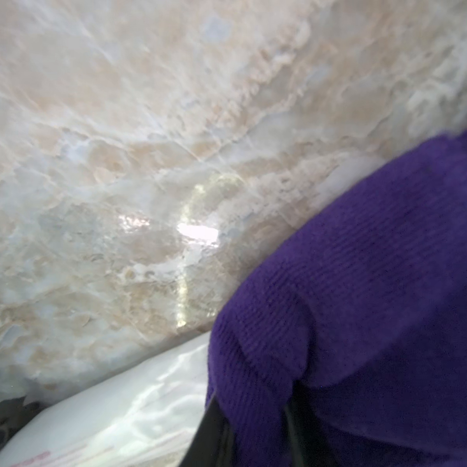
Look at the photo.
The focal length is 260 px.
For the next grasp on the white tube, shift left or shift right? Left, that's it.
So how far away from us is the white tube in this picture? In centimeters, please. About 10.6 centimetres.
